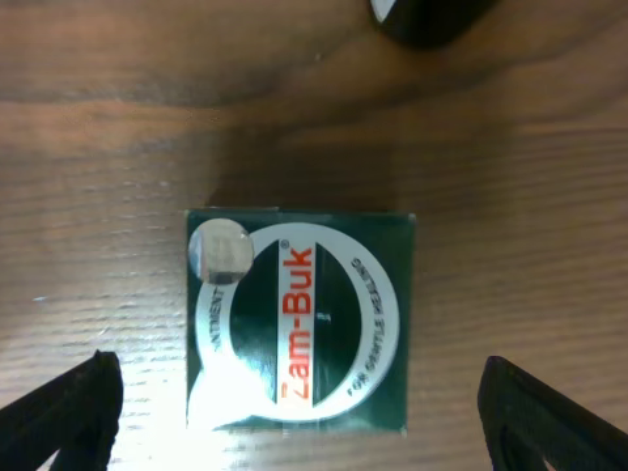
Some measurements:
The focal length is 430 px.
The straight-line distance between the gripper tips and the dark bottle is 0.115m.
Straight-line range from the fingertips to the green Zam-Buk box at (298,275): 0.031m.
